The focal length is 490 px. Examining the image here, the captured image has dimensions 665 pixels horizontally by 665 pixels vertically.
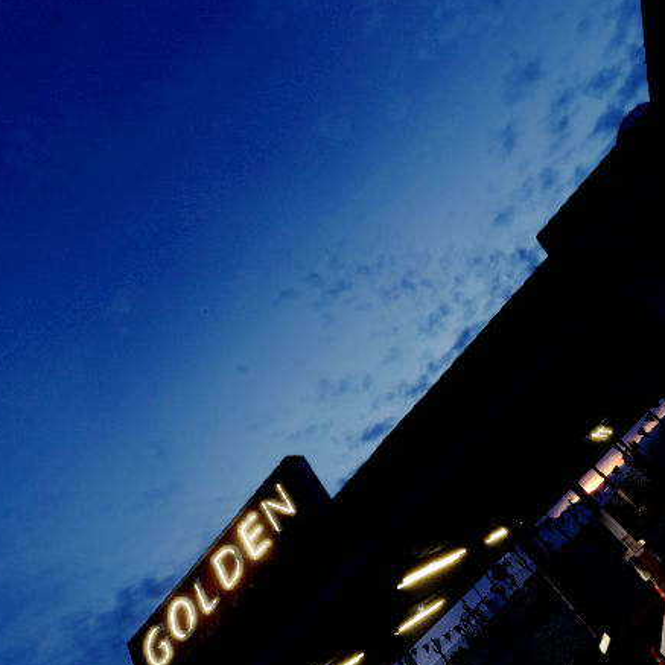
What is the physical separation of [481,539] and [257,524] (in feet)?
19.9

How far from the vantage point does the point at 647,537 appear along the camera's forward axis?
2842 cm

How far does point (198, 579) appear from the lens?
998cm

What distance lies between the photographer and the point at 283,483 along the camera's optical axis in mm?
9187

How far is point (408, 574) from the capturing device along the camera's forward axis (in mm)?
8857

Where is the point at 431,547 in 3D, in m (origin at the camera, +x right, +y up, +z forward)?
(1.92, -3.97, 9.13)

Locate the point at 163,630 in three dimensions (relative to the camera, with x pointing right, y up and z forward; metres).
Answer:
(-3.16, -5.75, 10.27)

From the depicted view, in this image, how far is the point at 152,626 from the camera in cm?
1047

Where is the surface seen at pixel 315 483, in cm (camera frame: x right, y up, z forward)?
(-22, -270, 909)

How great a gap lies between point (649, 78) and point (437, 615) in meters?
18.9

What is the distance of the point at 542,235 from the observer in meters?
4.99

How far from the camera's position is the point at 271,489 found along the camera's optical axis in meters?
9.34

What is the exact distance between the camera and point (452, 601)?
17.9 m

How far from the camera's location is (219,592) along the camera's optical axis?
9597 millimetres

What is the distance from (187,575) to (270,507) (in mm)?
2378
